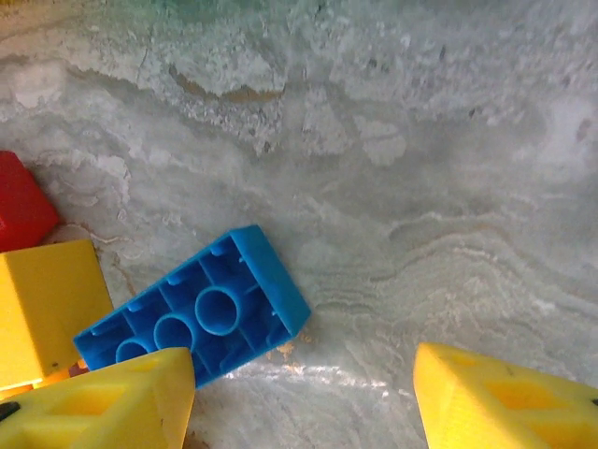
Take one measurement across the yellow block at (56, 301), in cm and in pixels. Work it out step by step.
Actual size ≈ 4.0 cm
Edge pixels: (56, 243), (56, 372)
Size in the image = 372 - 243 = 129 px
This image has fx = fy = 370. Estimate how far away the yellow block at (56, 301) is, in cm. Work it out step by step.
Depth = focal length × actual size / size in the image = 370 × 4.0 / 129 = 11.5 cm
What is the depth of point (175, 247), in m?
0.124
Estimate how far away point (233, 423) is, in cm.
12.5
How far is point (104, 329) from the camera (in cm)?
11.2
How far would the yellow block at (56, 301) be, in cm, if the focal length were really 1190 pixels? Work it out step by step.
Depth = focal length × actual size / size in the image = 1190 × 4.0 / 129 = 36.9 cm
